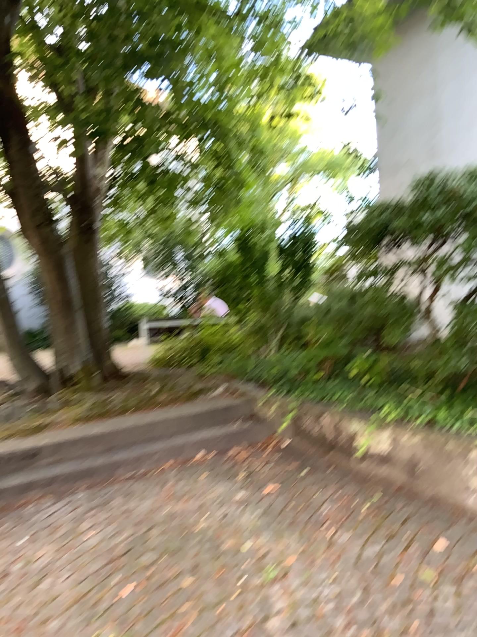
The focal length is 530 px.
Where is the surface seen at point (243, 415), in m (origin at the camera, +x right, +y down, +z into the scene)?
(0.05, 0.91, 4.64)

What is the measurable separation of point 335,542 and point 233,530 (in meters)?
0.54

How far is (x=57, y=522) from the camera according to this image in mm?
3023

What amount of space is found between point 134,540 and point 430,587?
145 centimetres

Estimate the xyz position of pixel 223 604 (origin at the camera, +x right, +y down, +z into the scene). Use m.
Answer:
(-0.06, 1.17, 2.10)

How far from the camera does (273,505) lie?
296cm

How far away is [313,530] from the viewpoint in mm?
2635

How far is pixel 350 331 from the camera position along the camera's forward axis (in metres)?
4.66

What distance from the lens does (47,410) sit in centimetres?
466

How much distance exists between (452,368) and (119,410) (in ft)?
9.05

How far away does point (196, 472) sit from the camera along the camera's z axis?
3586 millimetres

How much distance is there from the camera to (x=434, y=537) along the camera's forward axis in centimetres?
246

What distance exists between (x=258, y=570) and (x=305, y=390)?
211 centimetres

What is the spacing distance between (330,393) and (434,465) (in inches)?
43.8

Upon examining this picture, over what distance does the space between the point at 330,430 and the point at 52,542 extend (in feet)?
7.27

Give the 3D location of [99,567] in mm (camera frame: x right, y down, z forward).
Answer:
(-652, 1207, 2492)

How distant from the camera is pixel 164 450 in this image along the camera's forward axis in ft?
13.1

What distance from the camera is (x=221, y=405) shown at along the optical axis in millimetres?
4648
